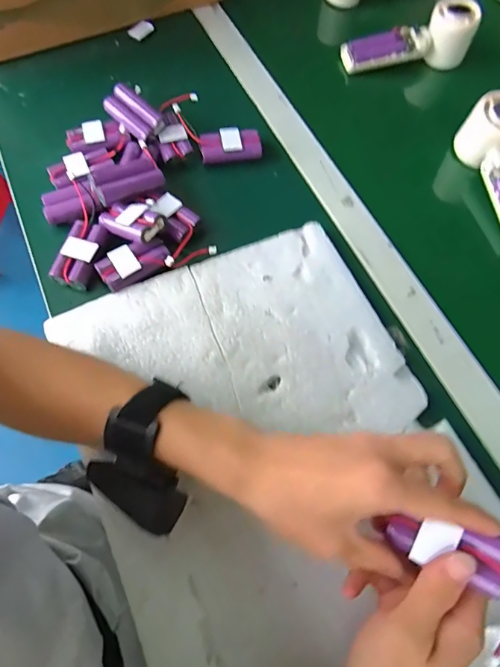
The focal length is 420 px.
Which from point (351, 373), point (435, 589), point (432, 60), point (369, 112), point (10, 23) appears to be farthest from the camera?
point (369, 112)

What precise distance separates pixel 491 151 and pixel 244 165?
267mm

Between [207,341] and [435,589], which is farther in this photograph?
[207,341]

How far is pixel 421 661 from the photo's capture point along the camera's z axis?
0.707 ft

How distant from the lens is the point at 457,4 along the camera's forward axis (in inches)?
21.02

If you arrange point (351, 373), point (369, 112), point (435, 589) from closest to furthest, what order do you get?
point (435, 589) → point (351, 373) → point (369, 112)

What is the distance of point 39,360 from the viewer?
288 mm

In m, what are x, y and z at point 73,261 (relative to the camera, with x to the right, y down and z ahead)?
(-0.166, -0.068, 0.397)

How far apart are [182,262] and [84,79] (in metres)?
0.31

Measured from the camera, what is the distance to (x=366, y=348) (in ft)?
1.24

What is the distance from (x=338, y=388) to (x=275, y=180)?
24.2 cm

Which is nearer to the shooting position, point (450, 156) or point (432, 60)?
point (450, 156)

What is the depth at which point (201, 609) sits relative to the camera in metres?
0.29

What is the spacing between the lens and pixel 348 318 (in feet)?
1.27

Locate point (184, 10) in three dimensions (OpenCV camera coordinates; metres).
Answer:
(-0.089, -0.439, 0.583)

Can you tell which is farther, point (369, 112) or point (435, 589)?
point (369, 112)

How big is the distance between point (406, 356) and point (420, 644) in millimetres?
223

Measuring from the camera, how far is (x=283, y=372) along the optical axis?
14.41 inches

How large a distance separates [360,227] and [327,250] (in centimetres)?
5.7

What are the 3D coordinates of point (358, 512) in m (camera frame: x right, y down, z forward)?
(0.058, 0.096, 0.224)

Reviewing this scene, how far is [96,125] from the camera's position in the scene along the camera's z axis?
47.1 centimetres

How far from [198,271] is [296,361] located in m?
0.13

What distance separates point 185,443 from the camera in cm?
25.3
